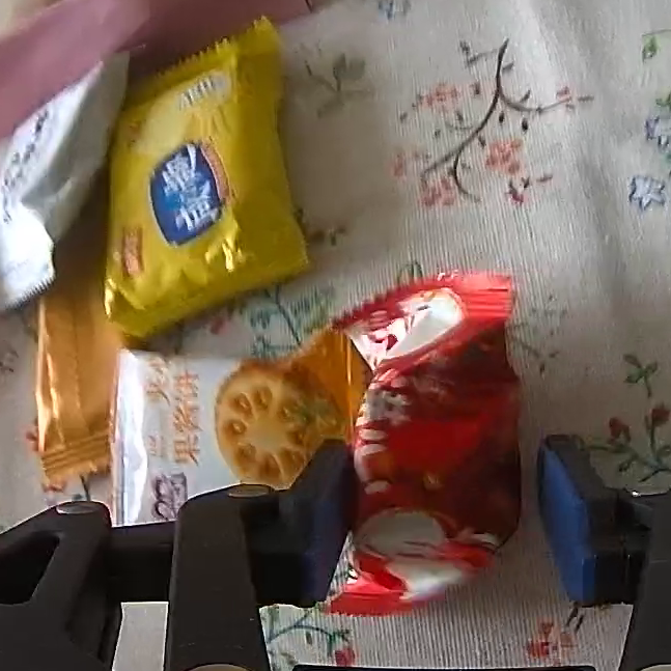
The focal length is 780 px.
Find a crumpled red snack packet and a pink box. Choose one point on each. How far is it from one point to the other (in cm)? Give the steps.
Crumpled red snack packet: pixel (435, 416), depth ≈ 12.3 cm
Pink box: pixel (30, 84), depth ≈ 24.4 cm
Offset across the image ≈ 17.3 cm
Depth offset = 24.4 - 12.3 = 12.1 cm
Straight-line distance = sqrt(offset across the image^2 + depth offset^2) = sqrt(17.3^2 + 12.1^2) = 21.1 cm
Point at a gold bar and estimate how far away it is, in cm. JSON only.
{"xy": [72, 385], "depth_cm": 19.7}
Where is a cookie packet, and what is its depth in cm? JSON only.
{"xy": [206, 426], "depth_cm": 17.1}
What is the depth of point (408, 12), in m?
0.233
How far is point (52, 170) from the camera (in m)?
0.204
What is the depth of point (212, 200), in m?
0.192
